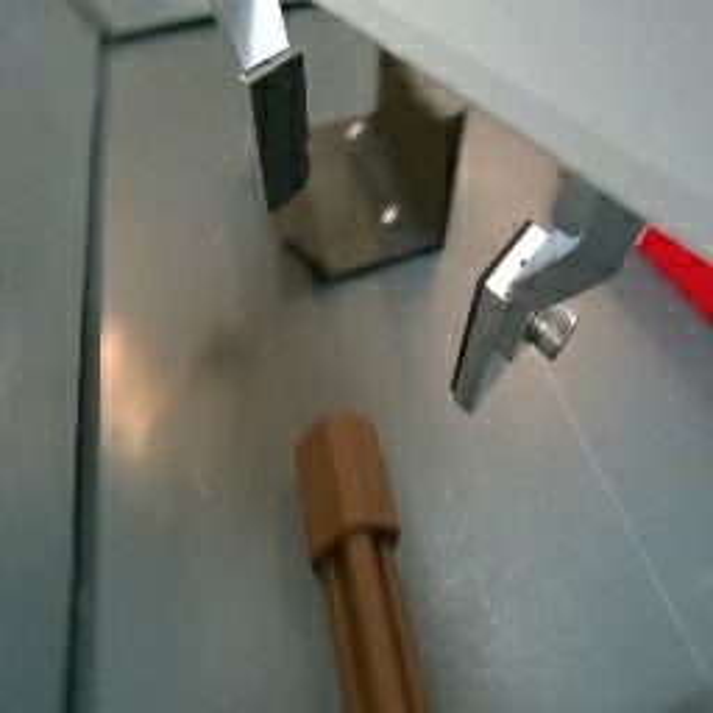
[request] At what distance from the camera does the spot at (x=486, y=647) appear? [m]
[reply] 0.182 meters
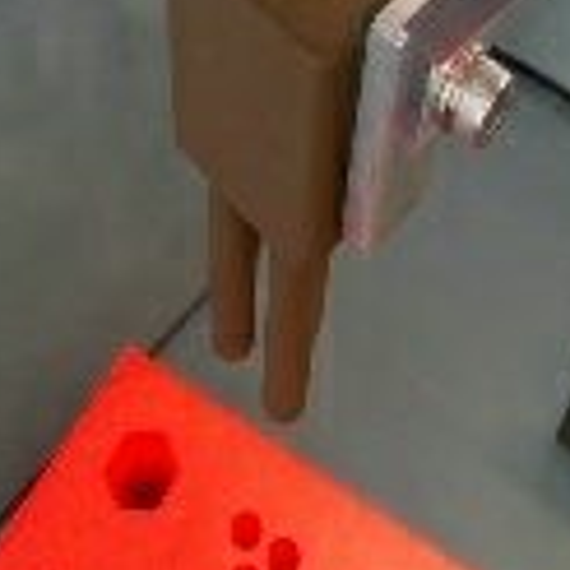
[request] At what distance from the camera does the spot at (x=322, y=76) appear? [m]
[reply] 0.113 meters
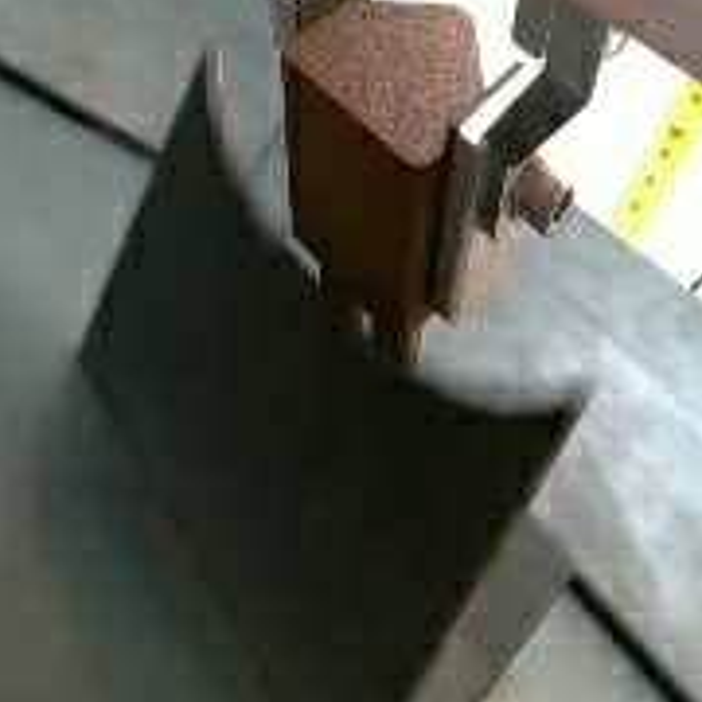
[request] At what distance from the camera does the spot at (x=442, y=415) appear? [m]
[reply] 0.114 meters
